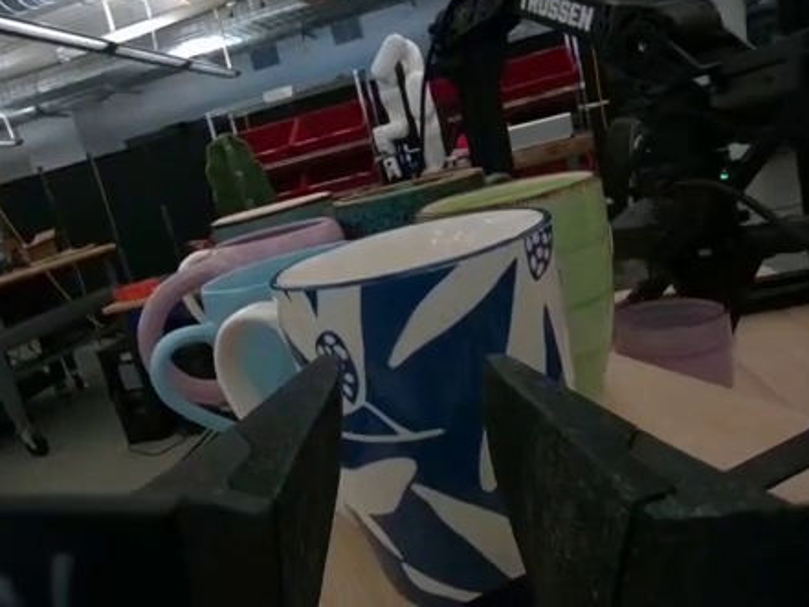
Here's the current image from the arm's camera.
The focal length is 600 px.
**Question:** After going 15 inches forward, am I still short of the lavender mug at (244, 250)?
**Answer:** no

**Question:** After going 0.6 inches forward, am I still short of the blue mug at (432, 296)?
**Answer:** yes

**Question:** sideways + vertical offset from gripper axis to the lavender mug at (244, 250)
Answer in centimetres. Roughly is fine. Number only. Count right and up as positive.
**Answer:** (-8, -4)

